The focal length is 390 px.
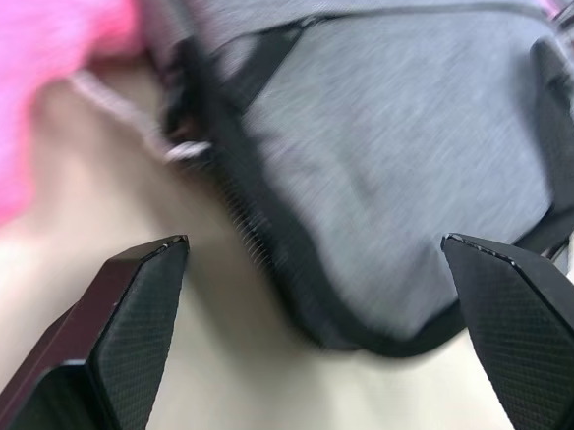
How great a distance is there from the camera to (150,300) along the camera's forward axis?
74 millimetres

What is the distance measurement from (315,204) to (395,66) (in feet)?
0.184

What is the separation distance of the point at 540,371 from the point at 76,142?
0.394 feet

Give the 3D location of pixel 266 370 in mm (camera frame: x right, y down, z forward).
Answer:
(-6, 44, 109)

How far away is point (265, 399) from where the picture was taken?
0.106m

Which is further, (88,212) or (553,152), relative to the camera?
(553,152)

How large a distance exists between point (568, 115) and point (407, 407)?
0.137 meters

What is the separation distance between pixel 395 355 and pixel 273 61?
85 mm

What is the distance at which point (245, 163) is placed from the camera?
0.308ft

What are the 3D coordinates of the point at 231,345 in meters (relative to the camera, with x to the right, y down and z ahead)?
(-0.015, 0.036, 0.106)

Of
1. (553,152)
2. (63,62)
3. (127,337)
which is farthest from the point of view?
(553,152)

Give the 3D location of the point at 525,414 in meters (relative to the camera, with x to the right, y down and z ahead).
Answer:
(0.043, 0.036, 0.069)

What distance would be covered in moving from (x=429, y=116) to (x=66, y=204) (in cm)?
10.8

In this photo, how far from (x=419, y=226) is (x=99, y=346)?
86mm

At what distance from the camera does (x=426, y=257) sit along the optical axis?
0.109 meters

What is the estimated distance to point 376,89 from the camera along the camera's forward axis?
114 millimetres

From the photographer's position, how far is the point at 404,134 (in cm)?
11.4

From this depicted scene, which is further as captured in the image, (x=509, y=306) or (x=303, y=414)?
(x=303, y=414)

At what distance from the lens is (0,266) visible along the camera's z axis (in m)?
0.088

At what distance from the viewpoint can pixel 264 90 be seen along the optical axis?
0.100 metres

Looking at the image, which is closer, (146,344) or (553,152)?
(146,344)

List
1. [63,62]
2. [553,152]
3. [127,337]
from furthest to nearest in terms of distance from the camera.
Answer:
1. [553,152]
2. [63,62]
3. [127,337]

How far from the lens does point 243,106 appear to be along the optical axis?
0.316 ft
